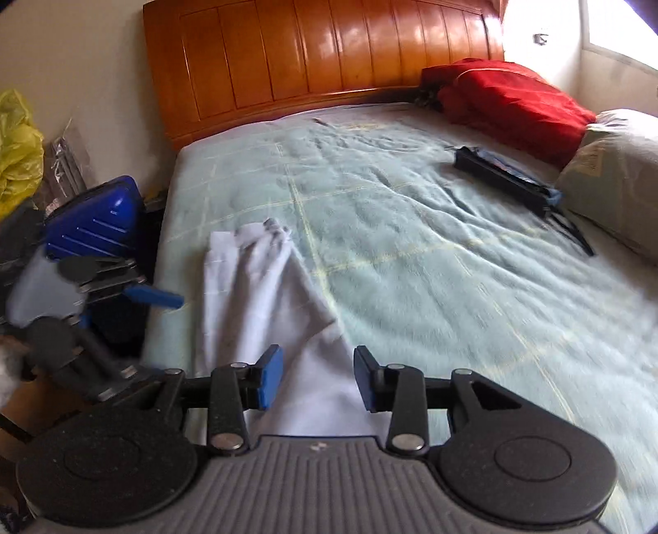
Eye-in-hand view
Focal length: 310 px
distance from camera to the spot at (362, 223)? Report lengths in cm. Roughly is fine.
36
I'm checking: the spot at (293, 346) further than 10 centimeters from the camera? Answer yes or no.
Yes
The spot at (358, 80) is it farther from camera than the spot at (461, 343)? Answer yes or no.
Yes
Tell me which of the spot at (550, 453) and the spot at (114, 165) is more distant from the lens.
spot at (114, 165)
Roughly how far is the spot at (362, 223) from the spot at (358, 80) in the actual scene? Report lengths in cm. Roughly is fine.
84
